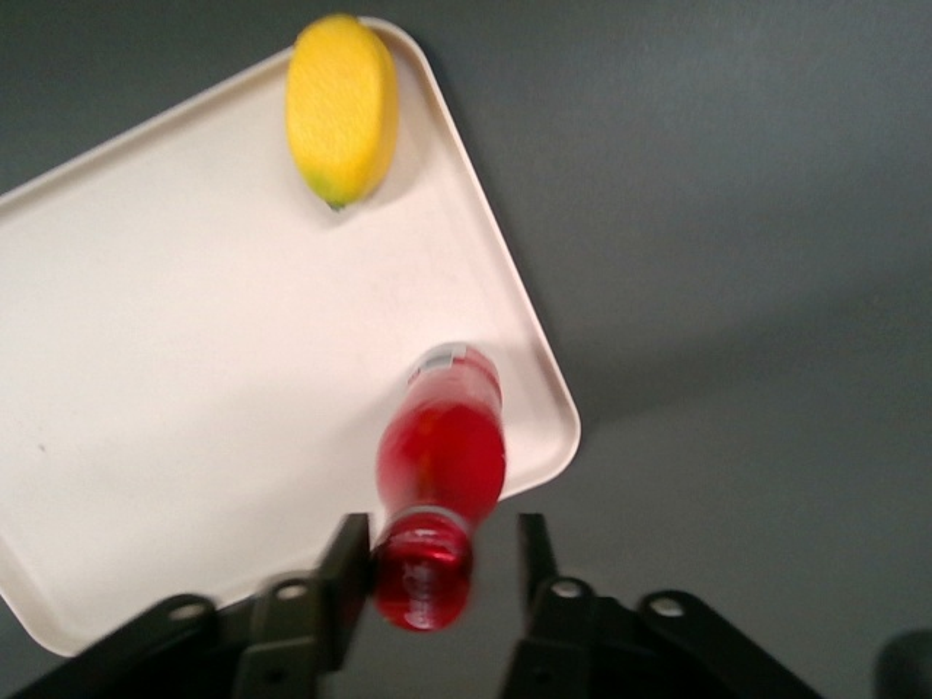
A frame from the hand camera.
Seen from the camera, the bottle at pixel (441, 447) lies at a depth of 19.1 centimeters.
For the jaws to point directly at the bottle at pixel (441, 447), the camera frame direction is up.
